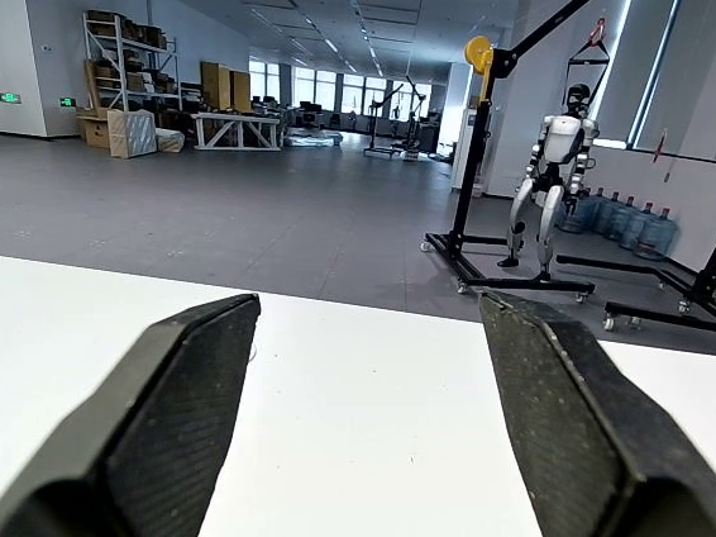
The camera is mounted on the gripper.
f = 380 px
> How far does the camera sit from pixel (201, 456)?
7.1 cm
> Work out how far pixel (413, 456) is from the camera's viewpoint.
27.3 cm
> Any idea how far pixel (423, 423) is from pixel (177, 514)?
26.8 cm
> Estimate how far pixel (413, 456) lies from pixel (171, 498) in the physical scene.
24.4 cm
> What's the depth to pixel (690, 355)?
45.1 cm
